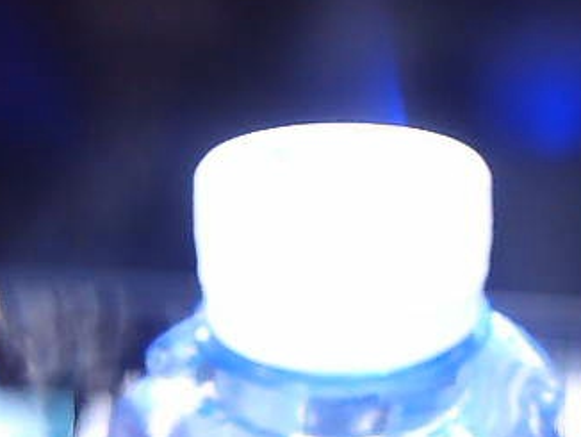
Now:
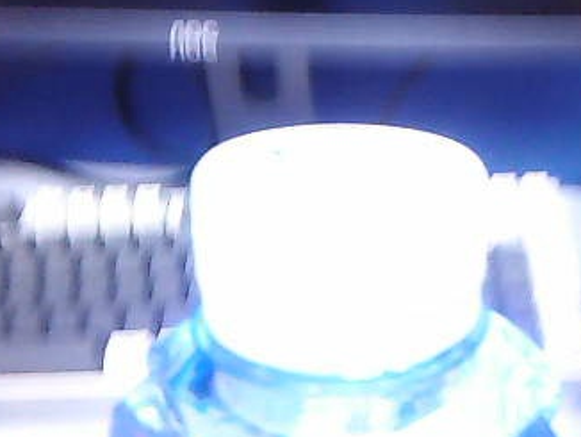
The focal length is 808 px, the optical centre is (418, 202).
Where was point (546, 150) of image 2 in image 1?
out of view
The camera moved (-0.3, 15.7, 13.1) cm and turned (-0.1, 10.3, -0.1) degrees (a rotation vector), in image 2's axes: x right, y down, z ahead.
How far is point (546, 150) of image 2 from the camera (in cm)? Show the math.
Same point in image 1: out of view, so can't triangulate
Depth by eye ~ 56.2 cm
